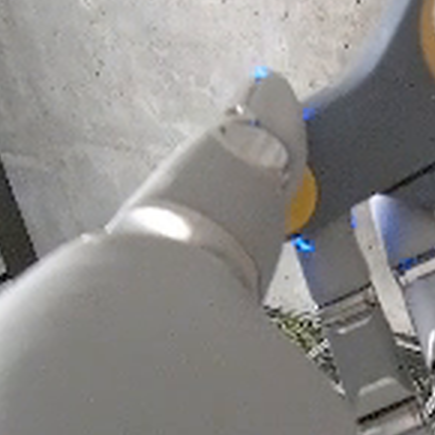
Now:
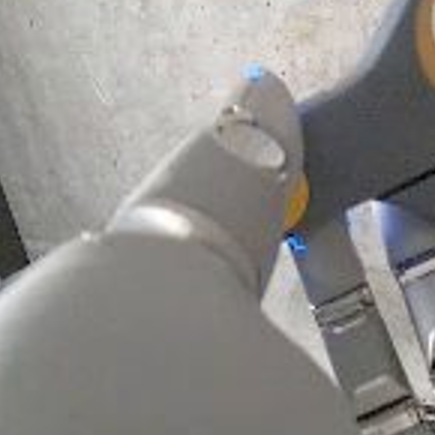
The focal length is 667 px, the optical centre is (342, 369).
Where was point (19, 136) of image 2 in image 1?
out of view
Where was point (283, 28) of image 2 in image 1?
out of view
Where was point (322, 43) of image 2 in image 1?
out of view
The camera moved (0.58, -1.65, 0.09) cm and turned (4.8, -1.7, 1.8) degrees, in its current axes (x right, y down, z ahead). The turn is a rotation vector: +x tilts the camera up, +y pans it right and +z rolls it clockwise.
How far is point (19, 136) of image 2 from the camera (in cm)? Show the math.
Match in image 1: out of view, so can't triangulate
Depth ≈ 128.6 cm
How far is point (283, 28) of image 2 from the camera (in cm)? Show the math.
Match in image 1: out of view, so can't triangulate
Depth ≈ 90.7 cm
